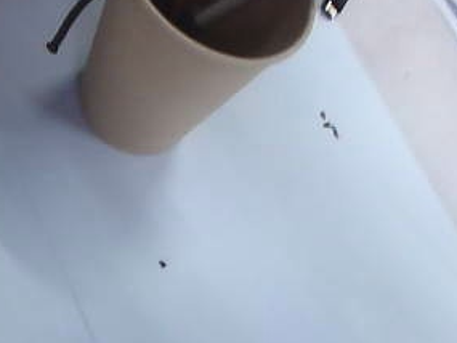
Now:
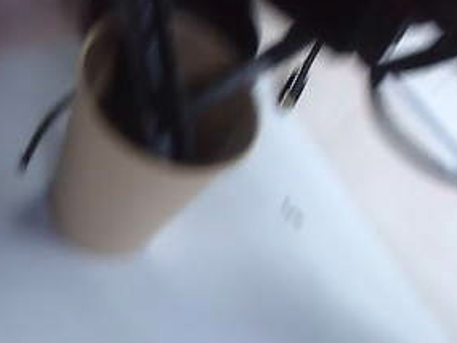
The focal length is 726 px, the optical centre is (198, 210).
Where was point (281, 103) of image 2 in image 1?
[326, 9]
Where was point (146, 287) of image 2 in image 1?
[175, 188]
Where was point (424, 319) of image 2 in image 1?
[455, 245]
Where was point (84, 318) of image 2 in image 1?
[110, 213]
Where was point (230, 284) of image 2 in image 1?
[260, 192]
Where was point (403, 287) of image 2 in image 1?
[437, 211]
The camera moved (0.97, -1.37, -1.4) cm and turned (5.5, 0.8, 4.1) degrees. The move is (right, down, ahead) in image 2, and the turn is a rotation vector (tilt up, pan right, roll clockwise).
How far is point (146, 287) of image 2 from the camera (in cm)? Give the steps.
Match in image 1: (175, 188)
Lens distortion: small
Corrected for the turn = (175, 188) rotated by (-5.5, -0.8, -4.1) degrees = (166, 260)
Shift in y = 260 - 287 = -27 px
Pixels from centre = 260 - 210 = 50 px
Depth = (focal length * move down - pixels from centre * move ahead) / shift = (726 * (-1.37) - 50 * (-1.4)) / (-27) = (-994.62 - (-70)) / (-27) = -924.62 / (-27) = 34.2 cm
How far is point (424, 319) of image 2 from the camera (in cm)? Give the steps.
Match in image 1: (455, 245)
Lens distortion: small
Corrected for the turn = (455, 245) rotated by (-5.5, -0.8, -4.1) degrees = (450, 297)
Shift in x = 450 - 424 = 26 px
Pixels from centre = 450 - 198 = 252 px
Depth = (focal length * move right - pixels from centre * move ahead) / shift = (726 * 0.97 - 252 * (-1.4)) / 26 = (704.22 - (-352.8)) / 26 = 1057.02 / 26 = 40.7 cm
